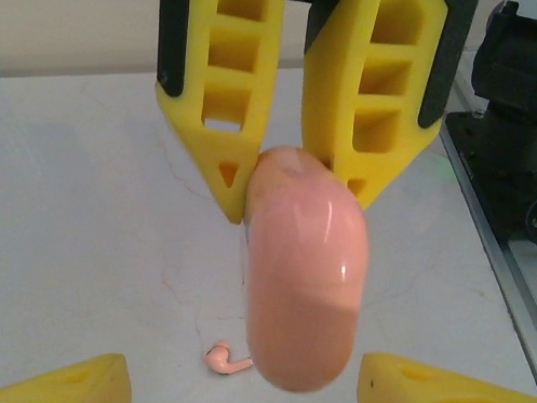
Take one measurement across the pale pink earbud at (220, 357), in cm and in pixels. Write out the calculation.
True size ~ 2.6 cm
Endpoints: (209, 350), (241, 370)
Apparent size = sqrt((241 - 209)**2 + (370 - 350)**2) = 38 px
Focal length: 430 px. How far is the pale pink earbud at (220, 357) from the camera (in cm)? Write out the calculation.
Depth = focal length * true size / apparent size = 430 * 2.6 / 38 = 29.4 cm
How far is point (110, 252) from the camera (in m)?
0.386
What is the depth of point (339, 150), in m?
0.100
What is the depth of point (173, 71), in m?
0.091
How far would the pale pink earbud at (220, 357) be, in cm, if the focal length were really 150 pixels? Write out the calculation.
Depth = focal length * true size / apparent size = 150 * 2.6 / 38 = 10.3 cm
